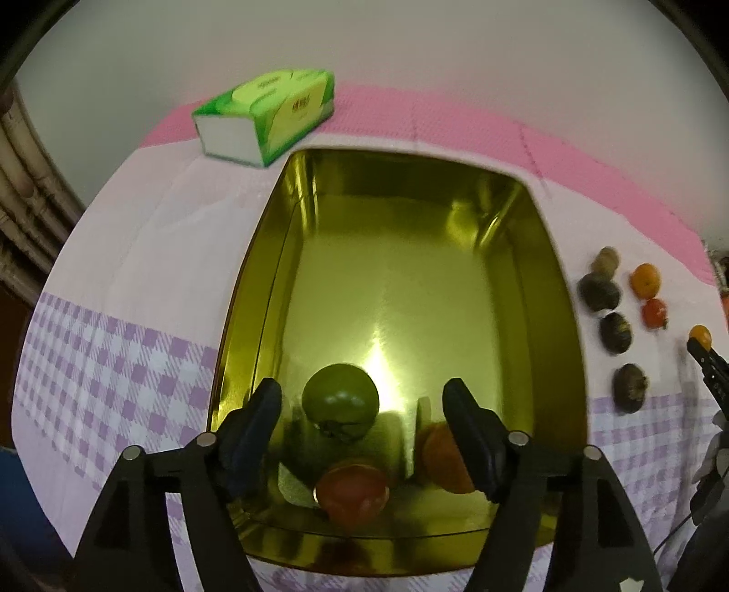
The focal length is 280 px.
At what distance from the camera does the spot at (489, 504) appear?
0.124 metres.
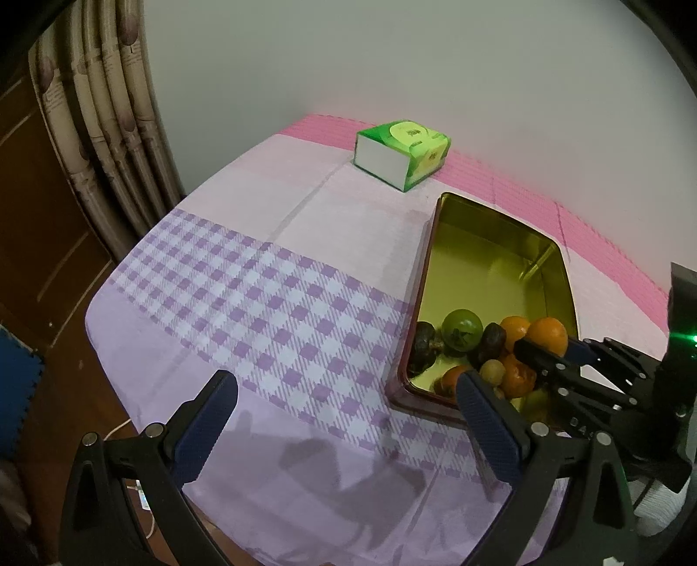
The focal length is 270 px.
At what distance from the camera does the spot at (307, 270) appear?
0.262 metres.
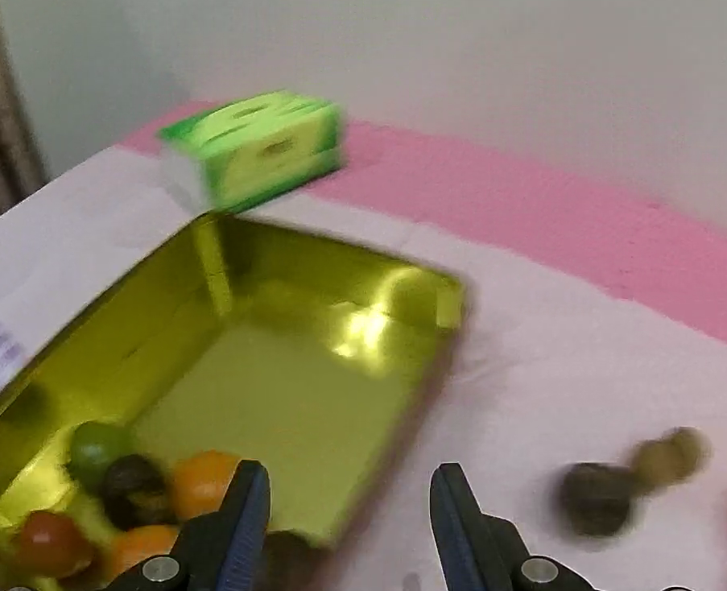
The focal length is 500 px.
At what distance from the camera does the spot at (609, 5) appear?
0.314 metres.
